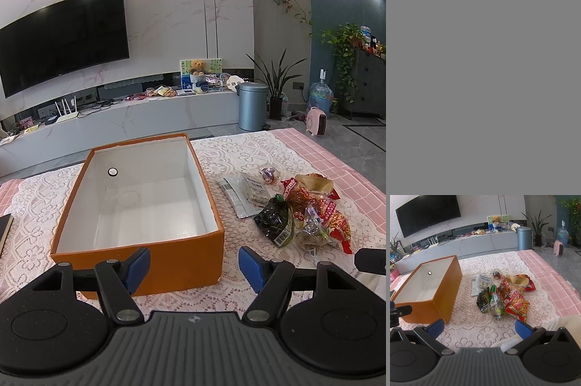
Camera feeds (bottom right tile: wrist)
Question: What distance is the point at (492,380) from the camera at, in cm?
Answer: It's 3.5 cm away.

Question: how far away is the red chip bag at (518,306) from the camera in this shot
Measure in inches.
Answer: About 11.7 in from the camera.

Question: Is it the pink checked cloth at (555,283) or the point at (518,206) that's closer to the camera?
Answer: It's the pink checked cloth at (555,283).

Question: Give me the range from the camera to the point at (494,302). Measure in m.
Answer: The point at (494,302) sits about 0.303 m away.

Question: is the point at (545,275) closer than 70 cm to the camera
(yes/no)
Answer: Yes

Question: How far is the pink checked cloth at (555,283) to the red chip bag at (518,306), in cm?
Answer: Roughly 26.0 cm in a straight line.

